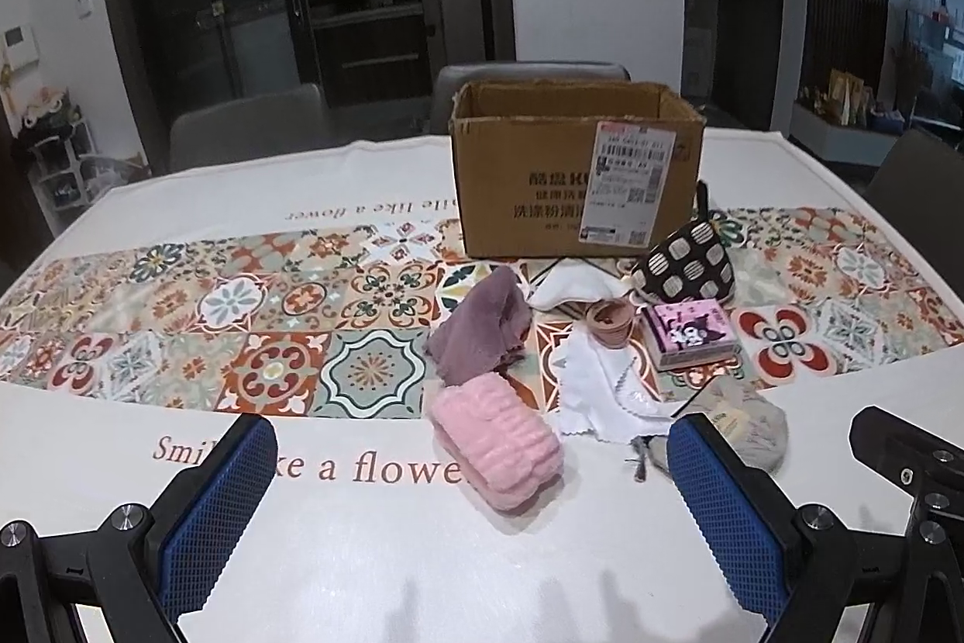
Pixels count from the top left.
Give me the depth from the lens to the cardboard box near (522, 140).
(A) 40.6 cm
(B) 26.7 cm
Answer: A
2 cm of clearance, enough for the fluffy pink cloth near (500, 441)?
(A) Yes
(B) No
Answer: B
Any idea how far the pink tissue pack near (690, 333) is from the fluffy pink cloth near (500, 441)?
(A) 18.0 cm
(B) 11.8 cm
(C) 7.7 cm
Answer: A
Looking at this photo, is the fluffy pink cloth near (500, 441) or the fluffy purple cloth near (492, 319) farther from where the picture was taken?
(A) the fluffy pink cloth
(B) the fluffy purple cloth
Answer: B
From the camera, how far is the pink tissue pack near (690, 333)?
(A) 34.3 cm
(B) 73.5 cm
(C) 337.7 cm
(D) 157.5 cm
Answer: A
